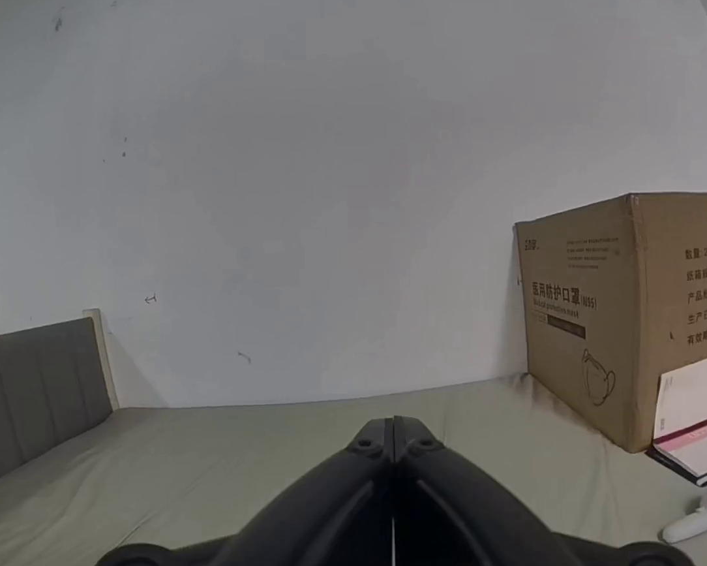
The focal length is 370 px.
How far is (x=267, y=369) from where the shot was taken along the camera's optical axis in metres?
1.182

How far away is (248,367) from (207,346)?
160 mm

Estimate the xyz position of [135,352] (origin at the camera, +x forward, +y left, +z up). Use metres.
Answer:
(1.211, 0.807, -0.257)

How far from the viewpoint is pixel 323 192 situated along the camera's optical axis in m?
1.145

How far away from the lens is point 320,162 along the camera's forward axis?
44.89 inches

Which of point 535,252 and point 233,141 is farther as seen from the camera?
point 233,141

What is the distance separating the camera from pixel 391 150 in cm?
112.5

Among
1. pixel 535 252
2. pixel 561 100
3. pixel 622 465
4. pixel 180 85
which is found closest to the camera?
pixel 622 465

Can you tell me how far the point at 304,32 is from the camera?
44.08 inches

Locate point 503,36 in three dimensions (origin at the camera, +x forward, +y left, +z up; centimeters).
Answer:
(106.7, -52.4, 89.3)

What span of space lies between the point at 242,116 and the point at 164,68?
437mm

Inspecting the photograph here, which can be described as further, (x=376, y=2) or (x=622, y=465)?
(x=376, y=2)

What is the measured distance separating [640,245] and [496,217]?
0.627 m

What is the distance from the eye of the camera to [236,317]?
1.181m

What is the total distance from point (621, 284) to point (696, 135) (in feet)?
3.950

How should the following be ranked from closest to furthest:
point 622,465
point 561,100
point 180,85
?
point 622,465 < point 561,100 < point 180,85

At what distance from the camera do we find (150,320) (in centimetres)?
120.1

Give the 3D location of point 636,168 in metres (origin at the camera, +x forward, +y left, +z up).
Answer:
(1.049, -1.036, 0.420)

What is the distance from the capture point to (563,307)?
82.9 centimetres

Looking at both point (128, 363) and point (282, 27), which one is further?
point (128, 363)

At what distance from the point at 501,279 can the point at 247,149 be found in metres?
0.936

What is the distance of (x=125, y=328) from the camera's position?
1.209 m

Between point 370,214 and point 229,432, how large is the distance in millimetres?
770
